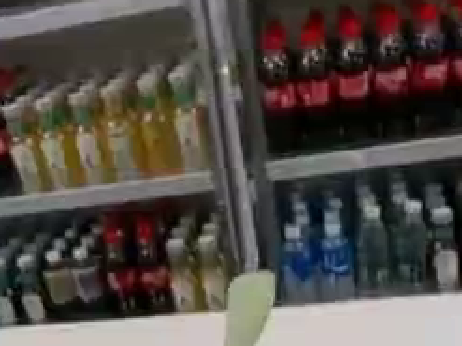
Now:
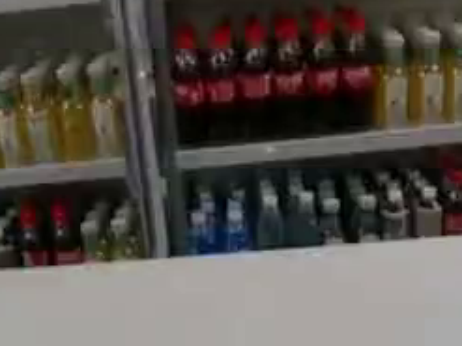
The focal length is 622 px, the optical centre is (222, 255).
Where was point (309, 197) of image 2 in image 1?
[416, 206]
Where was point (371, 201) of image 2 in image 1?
out of view
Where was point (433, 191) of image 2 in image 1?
out of view
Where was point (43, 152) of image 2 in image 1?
[126, 168]
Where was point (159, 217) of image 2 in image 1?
[250, 233]
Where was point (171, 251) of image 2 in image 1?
[262, 268]
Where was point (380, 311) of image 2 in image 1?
out of view
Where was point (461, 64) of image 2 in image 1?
out of view
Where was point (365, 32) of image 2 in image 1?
out of view
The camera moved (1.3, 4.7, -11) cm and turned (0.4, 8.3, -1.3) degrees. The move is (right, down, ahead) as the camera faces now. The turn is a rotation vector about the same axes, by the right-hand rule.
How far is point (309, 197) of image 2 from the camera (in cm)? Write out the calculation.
In image 1: (416, 206)
Lens distortion: small
Without the rotation = (416, 206) rotated by (-0.4, -8.3, 1.3) degrees = (322, 215)
Parallax in y = 215 - 197 = 18 px
Pixels from centre = 215 - 255 = -40 px
Depth = (focal length × move down - pixels from centre × move ahead) / parallax = (622 × 4.7 - (-40) × (-11)) / 18 = (2923.4 - 440) / 18 = 2483.4 / 18 = 138.0 cm
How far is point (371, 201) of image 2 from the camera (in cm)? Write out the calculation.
In image 1: out of view, so can't triangulate
Depth ≈ 138.4 cm
